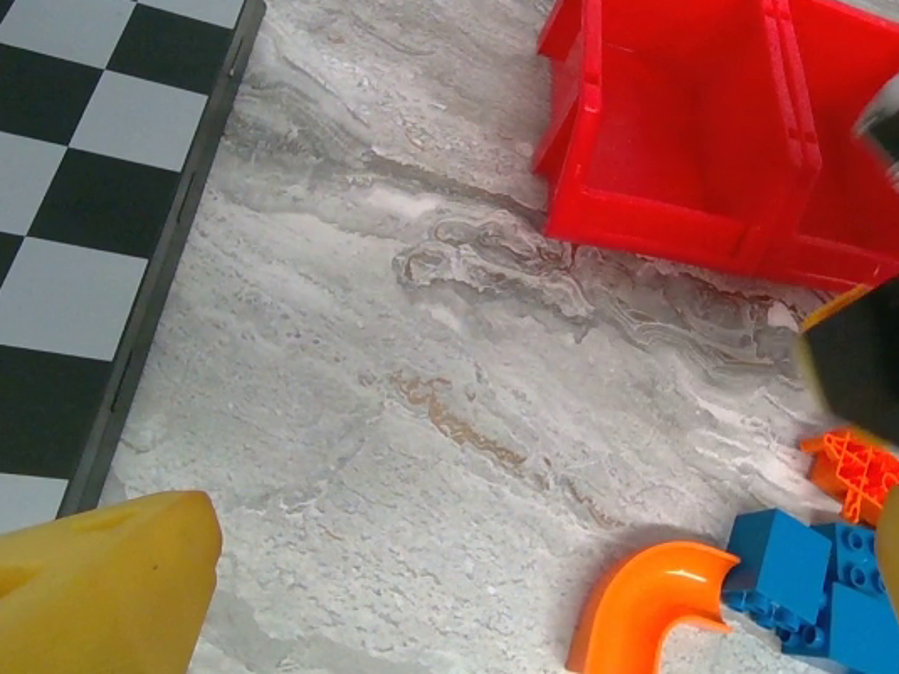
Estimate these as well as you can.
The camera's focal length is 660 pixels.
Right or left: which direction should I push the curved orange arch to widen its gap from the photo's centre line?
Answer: Right
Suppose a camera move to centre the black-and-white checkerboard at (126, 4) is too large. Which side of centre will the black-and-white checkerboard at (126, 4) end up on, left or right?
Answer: Right
